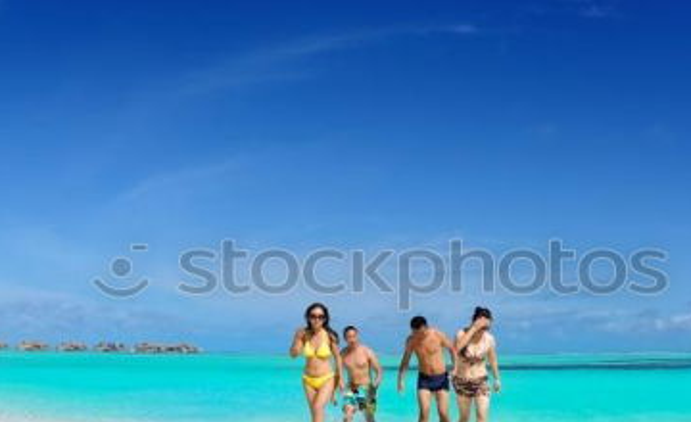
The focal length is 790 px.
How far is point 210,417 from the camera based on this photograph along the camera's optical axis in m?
15.7

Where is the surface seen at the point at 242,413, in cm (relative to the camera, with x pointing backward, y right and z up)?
(-1651, -217, -438)

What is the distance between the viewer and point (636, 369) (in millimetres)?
46529

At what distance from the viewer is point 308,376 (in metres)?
10.5

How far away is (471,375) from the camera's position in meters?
10.5

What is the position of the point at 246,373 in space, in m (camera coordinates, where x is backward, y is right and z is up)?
(-41.28, -5.19, -8.77)

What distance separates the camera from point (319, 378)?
10.3m

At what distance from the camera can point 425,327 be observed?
11628 mm

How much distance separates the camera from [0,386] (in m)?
26.5

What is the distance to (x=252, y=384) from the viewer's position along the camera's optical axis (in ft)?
94.5

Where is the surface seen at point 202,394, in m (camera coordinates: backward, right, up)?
(-23.02, -4.20, -5.51)

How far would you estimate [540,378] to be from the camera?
118 ft
